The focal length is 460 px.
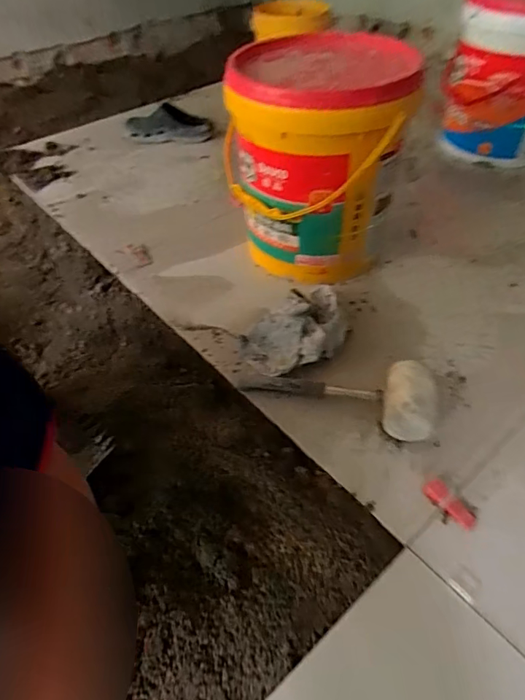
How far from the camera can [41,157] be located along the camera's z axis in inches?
48.14

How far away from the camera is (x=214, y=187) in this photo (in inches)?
44.38

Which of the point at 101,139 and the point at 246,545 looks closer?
the point at 246,545

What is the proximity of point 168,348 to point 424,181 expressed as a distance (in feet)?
2.61

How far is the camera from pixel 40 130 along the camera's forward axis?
139.4cm

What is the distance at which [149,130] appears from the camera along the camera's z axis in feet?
4.12

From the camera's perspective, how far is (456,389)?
0.69 meters

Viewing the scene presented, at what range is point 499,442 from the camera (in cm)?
63.2

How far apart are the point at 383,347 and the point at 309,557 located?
37.3 centimetres

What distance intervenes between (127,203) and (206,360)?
0.53 m

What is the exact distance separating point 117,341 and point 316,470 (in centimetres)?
47.7

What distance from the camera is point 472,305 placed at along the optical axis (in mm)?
811

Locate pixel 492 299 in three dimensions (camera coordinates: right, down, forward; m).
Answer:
(0.416, -0.092, 0.829)

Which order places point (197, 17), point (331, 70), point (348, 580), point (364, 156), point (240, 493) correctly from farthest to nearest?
1. point (197, 17)
2. point (331, 70)
3. point (364, 156)
4. point (240, 493)
5. point (348, 580)

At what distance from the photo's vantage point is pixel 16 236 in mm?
1137

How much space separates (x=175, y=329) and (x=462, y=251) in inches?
23.26

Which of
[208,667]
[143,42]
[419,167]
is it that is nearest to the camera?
[208,667]

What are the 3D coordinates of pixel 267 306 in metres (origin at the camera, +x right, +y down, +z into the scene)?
(0.008, -0.076, 0.806)

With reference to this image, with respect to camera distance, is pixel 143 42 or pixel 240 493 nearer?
pixel 240 493

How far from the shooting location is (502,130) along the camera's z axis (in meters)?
1.11

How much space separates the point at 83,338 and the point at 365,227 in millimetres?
574

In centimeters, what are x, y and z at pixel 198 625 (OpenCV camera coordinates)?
(-7.0, 30.3, 50.4)

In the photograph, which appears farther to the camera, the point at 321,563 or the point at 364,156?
the point at 364,156
